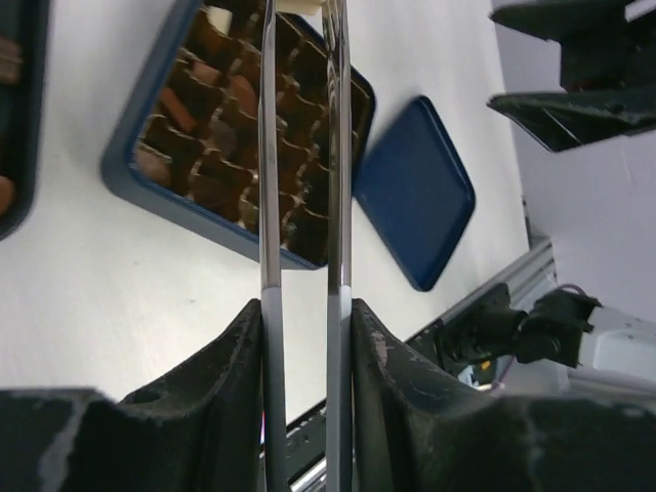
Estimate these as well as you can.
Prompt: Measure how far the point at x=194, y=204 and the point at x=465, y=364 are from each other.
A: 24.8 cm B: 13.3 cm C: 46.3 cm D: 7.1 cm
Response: C

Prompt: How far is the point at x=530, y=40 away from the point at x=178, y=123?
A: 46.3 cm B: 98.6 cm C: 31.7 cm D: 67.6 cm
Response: D

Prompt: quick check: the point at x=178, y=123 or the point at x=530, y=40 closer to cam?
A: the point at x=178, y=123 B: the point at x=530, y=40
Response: A

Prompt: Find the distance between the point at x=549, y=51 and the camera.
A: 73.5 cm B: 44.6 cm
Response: A

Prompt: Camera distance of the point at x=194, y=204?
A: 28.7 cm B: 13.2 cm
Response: A

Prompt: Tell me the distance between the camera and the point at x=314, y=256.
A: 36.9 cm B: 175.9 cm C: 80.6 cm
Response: A

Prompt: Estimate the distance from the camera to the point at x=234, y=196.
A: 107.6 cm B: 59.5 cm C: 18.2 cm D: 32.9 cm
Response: D

